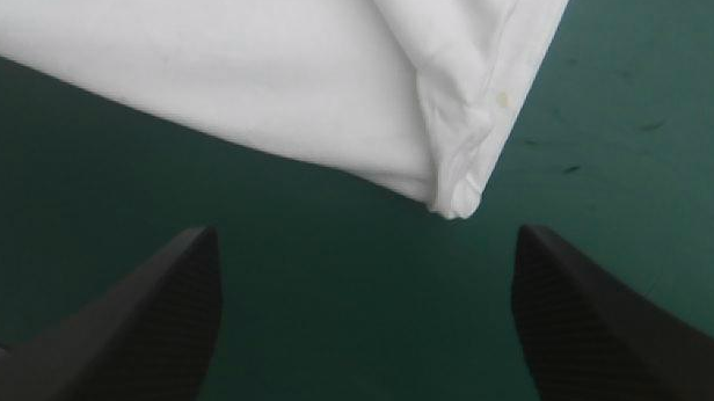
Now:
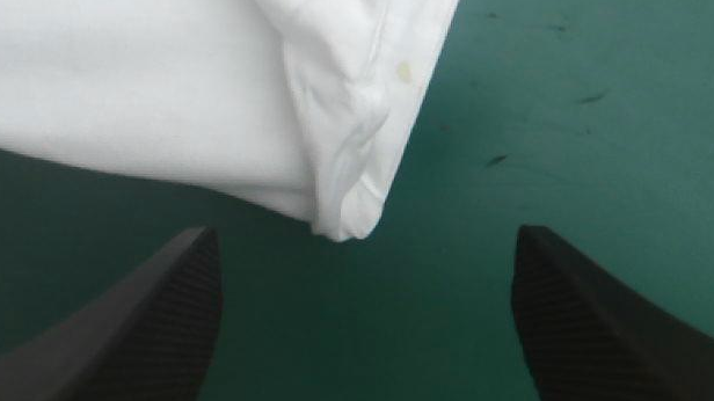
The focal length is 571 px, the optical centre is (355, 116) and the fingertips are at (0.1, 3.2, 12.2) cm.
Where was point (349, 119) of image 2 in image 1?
[465, 131]
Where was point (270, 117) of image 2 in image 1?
[406, 125]
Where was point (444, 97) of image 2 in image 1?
[532, 120]
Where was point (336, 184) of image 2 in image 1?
[452, 177]
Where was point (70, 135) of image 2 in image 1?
[265, 131]
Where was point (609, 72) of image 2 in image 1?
[665, 108]
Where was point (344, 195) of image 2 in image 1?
[455, 185]
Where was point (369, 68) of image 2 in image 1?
[481, 97]
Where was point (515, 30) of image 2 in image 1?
[590, 73]
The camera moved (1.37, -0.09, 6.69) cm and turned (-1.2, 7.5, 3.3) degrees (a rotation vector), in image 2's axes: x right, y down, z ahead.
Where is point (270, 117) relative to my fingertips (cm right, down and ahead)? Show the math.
Match in image 1: (406, 125)
Lens distortion: small
Corrected for the turn = (406, 125) rotated by (1.2, -7.5, -3.3) degrees = (331, 112)
Parallax in x = 331 - 270 = 61 px
Pixels from centre = 331 - 355 = -24 px
Depth = (focal length × move right - pixels from centre × move ahead) / parallax = (571 × 1.37 - (-24) × 6.69) / 61 = (782.27 - (-160.56)) / 61 = 942.83 / 61 = 15.5 cm
Right of the camera = (x - centre x) × depth / focal length = (270 - 355) × 15.5 / 571 = -2.3 cm
Down from the camera = (y - centre y) × depth / focal length = (117 - 116) × 15.5 / 571 = 0.0 cm
From the fingertips = (right, down, depth) - fingertips = (-2.3, 0.0, 15.5) - (0.1, 3.2, 12.2) = (-2.4, -3.2, 3.3) cm
Between the fingers? no
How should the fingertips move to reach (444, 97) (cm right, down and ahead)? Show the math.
Match in image 1: (532, 120)
Lens distortion: small
Corrected for the turn = (532, 120) rotated by (1.2, -7.5, -3.3) degrees = (453, 100)
Parallax in x = 453 - 444 = 9 px, too small to triangulate
Depth by eye ≈ 16.6 cm
Right of the camera = (x - centre x) × depth / focal length = (444 - 355) × 16.6 / 571 = 2.6 cm
Down from the camera = (y - centre y) × depth / focal length = (97 - 116) × 16.6 / 571 = -0.6 cm
From the fingertips = (right, down, depth) - fingertips = (2.6, -0.6, 16.6) - (0.1, 3.2, 12.2) = (2.5, -3.8, 4.4) cm
Between the fingers? no
